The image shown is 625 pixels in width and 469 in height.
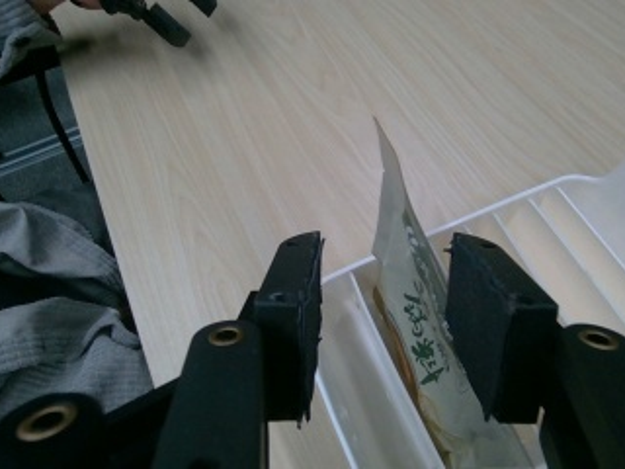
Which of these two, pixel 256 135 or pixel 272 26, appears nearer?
pixel 256 135

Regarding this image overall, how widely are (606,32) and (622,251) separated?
0.919 ft

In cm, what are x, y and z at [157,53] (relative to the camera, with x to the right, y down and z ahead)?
(-17.5, -20.5, 49.2)

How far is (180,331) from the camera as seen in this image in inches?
13.05

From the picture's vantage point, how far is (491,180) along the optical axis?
1.167 ft

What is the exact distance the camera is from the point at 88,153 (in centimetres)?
43.1

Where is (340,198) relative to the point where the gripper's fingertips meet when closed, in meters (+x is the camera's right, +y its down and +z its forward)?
(0.008, -0.038, 0.256)

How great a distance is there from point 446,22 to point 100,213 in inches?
17.52

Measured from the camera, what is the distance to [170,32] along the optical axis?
417mm

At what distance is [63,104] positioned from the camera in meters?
1.421

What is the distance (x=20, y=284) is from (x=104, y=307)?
0.079 metres

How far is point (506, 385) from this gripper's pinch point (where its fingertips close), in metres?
0.047

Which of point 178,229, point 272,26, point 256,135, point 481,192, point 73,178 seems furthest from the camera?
point 73,178

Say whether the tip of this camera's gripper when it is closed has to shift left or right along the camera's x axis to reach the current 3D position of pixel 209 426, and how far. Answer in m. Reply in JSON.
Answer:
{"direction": "left", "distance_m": 0.029}

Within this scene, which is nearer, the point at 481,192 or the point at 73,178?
the point at 481,192

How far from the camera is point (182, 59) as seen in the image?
1.581 ft

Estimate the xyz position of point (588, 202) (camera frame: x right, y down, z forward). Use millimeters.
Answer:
(200, -23, 291)

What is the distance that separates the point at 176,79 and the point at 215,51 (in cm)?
5.5

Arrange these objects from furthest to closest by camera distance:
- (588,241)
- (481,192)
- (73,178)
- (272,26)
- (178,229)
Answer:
(73,178) → (272,26) → (178,229) → (481,192) → (588,241)

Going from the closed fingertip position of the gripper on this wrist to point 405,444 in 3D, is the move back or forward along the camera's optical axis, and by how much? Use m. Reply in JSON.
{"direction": "forward", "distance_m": 0.157}

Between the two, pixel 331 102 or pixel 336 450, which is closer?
pixel 336 450

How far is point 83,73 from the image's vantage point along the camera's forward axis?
1.611 feet

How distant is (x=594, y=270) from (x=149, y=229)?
0.347 m

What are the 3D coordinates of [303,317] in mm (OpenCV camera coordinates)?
(-1, 14, 73)

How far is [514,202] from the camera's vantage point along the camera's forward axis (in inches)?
11.11

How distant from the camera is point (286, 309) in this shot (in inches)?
2.84

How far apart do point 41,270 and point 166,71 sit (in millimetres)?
242
